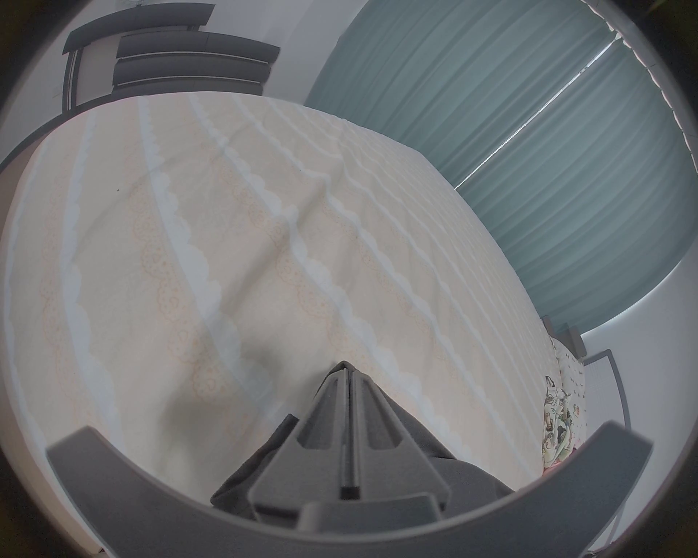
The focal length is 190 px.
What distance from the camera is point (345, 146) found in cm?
31.8

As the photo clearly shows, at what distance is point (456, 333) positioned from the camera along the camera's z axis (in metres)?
0.204

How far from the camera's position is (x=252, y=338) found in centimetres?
9.5

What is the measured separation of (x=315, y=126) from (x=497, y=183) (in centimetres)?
137.0

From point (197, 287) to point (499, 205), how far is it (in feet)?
5.296

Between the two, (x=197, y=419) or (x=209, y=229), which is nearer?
(x=197, y=419)

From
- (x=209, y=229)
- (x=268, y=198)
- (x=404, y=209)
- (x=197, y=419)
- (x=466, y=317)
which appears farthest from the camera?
(x=404, y=209)

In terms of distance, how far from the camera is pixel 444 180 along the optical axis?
884mm

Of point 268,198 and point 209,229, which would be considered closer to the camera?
point 209,229

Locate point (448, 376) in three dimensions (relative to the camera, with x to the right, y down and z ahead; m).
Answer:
(0.100, 0.097, 0.162)

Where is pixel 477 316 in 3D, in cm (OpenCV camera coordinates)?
(20.4, 6.0, 26.0)

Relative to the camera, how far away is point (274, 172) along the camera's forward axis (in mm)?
172

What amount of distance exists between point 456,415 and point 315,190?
26.9 centimetres

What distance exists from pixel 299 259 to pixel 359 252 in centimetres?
6.2

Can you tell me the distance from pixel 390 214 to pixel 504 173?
139.7cm

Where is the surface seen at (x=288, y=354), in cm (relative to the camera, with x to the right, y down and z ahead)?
(-3.4, 4.3, 10.2)

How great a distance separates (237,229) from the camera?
119mm

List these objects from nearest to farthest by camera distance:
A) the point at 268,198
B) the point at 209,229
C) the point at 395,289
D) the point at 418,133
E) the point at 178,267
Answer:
the point at 178,267 → the point at 209,229 → the point at 268,198 → the point at 395,289 → the point at 418,133

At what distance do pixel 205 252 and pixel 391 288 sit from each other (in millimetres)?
153

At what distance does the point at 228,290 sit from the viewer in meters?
0.098

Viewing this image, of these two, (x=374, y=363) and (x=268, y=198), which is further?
(x=268, y=198)

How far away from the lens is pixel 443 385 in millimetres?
153

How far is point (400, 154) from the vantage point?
0.558 metres
